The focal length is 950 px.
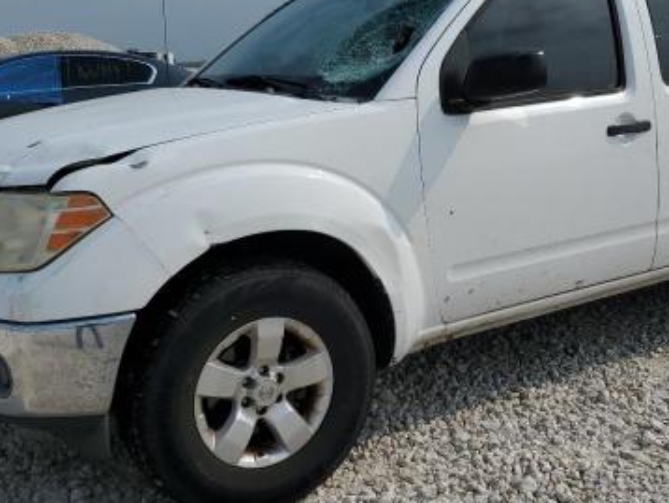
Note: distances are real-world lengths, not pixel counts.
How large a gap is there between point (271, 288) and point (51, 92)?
8.12 meters

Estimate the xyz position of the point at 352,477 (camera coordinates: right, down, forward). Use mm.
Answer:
(64, 785, 3318)

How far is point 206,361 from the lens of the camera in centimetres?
285

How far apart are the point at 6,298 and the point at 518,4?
81.9 inches

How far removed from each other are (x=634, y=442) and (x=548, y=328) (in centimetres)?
126

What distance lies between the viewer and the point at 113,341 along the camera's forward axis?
273 centimetres

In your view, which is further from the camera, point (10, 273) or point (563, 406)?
point (563, 406)

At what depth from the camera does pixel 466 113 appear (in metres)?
3.26

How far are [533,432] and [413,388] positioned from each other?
2.10 ft

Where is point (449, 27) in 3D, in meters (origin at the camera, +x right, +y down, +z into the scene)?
(0.40, -0.79, 3.33)

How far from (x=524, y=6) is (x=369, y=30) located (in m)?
0.60

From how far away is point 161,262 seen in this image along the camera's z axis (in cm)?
276

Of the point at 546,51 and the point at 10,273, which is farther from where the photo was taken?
the point at 546,51

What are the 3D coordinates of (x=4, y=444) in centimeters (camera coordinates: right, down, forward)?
(-121, 71, 365)

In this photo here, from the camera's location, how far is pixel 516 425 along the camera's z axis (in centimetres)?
365

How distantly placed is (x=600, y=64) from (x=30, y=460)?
2607 millimetres

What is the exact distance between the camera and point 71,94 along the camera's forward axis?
1029 centimetres

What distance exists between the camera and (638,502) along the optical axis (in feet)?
9.95

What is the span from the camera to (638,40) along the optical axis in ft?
12.3

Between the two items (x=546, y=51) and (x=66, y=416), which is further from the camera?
(x=546, y=51)

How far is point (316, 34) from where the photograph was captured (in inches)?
150
